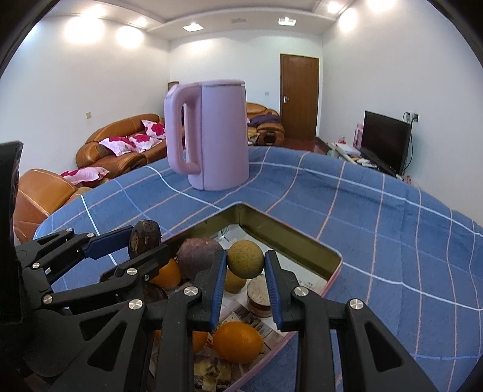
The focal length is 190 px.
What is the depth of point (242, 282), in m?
0.17
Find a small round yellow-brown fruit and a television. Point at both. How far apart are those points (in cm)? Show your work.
Small round yellow-brown fruit: pixel (245, 255), depth ≈ 11.4 cm
Television: pixel (386, 136), depth ≈ 120.0 cm
Difference across the image ≈ 143.9 cm
Depth difference = 120.0 − 11.4 = 108.6 cm
Straight-line distance = √(difference across the image² + depth difference²) = √(143.9² + 108.6²) = 180.3 cm
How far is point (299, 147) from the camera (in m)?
3.40
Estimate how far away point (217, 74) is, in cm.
332.0
